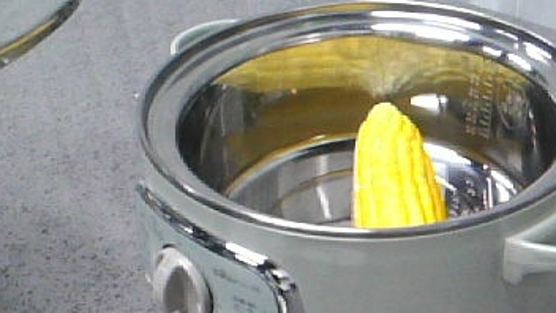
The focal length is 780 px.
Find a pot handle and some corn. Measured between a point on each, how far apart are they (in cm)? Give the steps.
Pot handle: pixel (528, 256), depth ≈ 33.8 cm
Corn: pixel (397, 193), depth ≈ 41.2 cm
Gap in the image plane ≈ 6.5 cm
Depth gap = 41.2 − 33.8 = 7.4 cm
Distance = √(gap in the image plane² + depth gap²) = √(6.5² + 7.4²) = 9.8 cm
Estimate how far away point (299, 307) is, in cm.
34.3
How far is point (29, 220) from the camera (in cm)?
55.1
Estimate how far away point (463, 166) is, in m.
0.502
